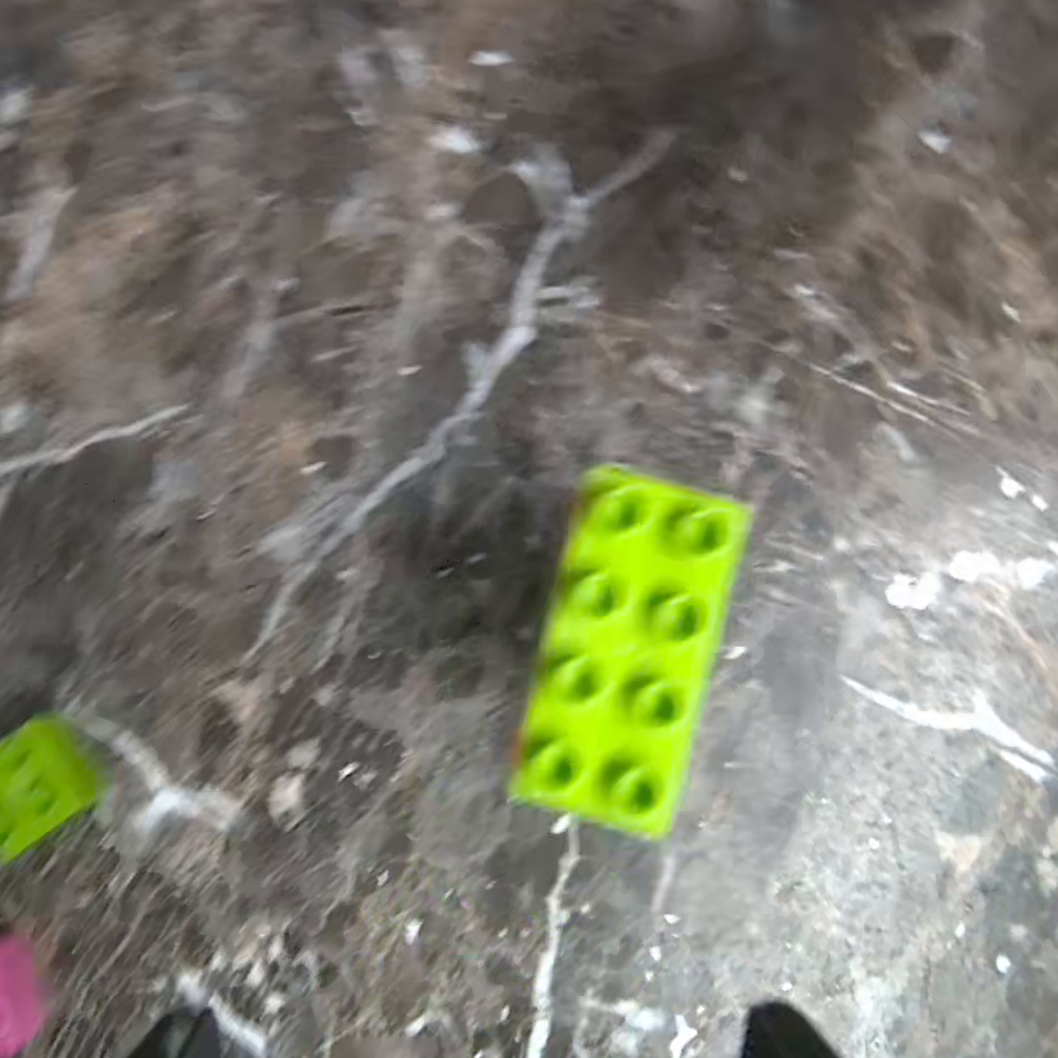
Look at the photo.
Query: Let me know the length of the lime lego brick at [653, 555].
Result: approximately 0.063 m
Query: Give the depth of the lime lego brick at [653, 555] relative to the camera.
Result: approximately 0.170 m
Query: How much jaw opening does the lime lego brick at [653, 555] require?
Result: approximately 0.033 m
